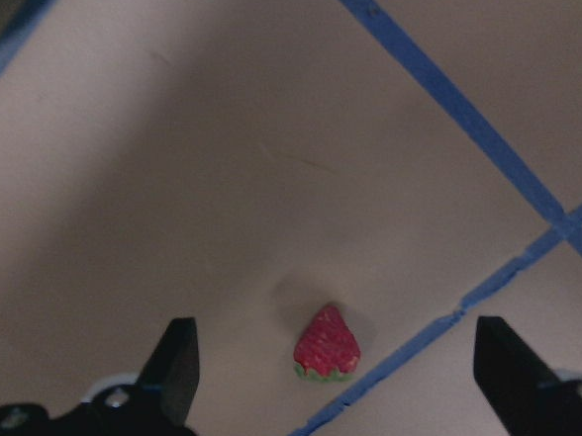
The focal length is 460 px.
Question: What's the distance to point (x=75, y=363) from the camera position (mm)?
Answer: 250 millimeters

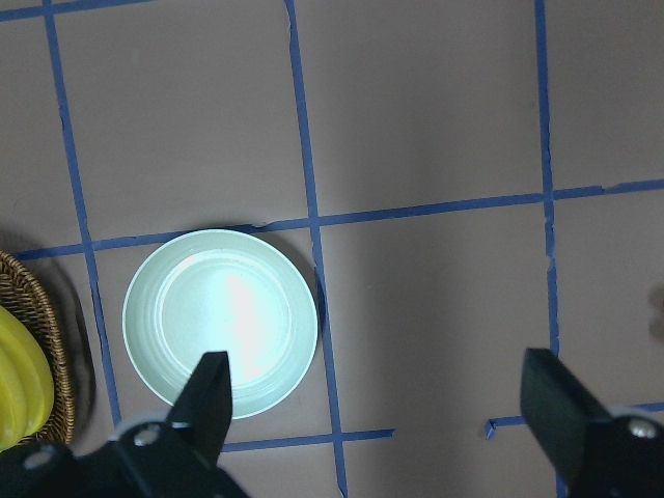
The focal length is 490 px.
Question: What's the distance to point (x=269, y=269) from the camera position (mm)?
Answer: 492 millimeters

